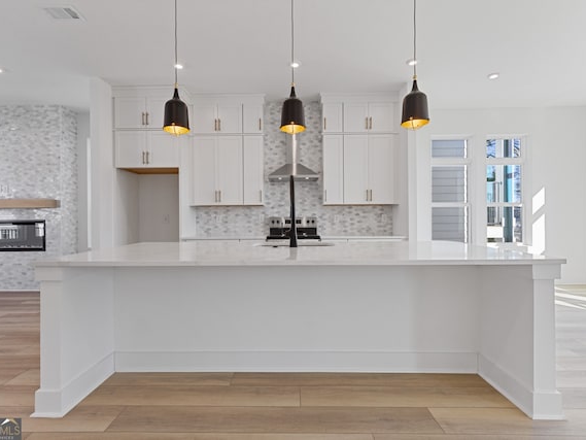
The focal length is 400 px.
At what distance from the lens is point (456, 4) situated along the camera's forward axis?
306 cm

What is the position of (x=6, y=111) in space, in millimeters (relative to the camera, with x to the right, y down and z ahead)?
(-4053, -1531, 5613)

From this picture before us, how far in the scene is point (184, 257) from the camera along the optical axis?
202cm

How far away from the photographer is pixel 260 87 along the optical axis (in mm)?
4888

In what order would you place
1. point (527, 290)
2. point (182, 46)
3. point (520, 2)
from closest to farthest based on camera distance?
point (527, 290)
point (520, 2)
point (182, 46)

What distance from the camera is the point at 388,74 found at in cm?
448

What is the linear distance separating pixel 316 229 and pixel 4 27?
394 centimetres

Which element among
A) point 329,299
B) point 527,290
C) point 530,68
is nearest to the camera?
point 527,290

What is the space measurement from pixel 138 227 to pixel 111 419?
13.1 ft

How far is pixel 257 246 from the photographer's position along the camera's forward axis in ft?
8.96

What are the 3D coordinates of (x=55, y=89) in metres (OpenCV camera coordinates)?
(-2.94, -1.62, 4.91)

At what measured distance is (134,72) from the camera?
4.36 m

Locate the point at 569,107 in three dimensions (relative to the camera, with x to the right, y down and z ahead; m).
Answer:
(4.05, -1.65, 5.98)

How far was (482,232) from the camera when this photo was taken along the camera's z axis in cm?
605

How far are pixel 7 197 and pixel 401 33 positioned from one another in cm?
558

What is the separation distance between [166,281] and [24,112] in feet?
15.4

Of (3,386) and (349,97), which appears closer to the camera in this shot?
(3,386)

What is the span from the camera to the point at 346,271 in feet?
8.37

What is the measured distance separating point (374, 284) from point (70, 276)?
1.75 meters

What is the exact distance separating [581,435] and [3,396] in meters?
2.98

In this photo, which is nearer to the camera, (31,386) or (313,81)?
(31,386)

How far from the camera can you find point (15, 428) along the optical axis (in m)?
1.87
